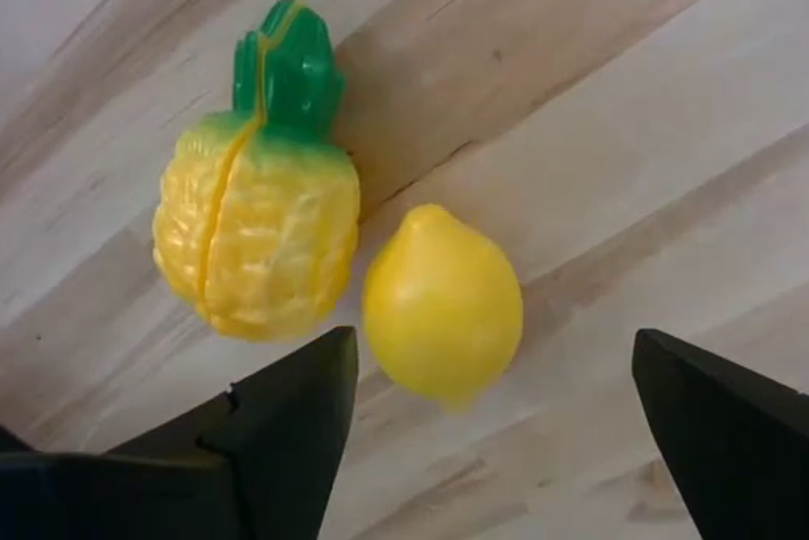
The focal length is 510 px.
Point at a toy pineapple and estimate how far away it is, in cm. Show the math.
Pixel: (258, 224)
Opposite edges: (236, 336), (296, 1)
Span in the image = sqrt((296 - 236)^2 + (336 - 1)^2) = 340 px
Physical span: about 9.1 cm
Distance = focal length * physical span / span in the image = 510 * 9.1 / 340 = 13.7 cm
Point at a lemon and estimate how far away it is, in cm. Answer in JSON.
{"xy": [442, 306], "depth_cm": 13.9}
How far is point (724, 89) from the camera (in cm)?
17.0
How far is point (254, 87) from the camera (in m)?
0.134
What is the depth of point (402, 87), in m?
0.173
